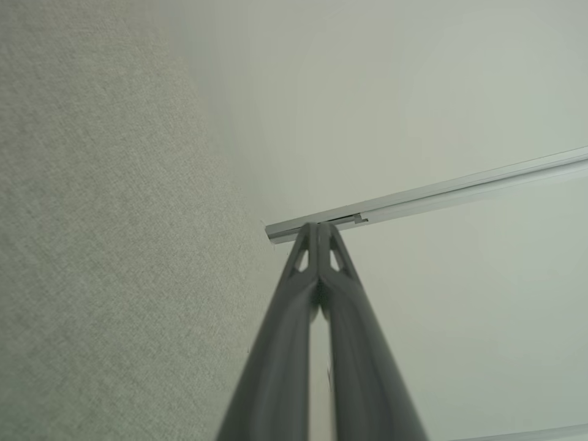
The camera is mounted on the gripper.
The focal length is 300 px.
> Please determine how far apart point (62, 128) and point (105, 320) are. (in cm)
11.7
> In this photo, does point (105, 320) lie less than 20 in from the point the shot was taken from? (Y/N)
Y
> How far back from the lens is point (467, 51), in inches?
21.3
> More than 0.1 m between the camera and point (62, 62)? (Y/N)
Y
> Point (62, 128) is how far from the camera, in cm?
18.9
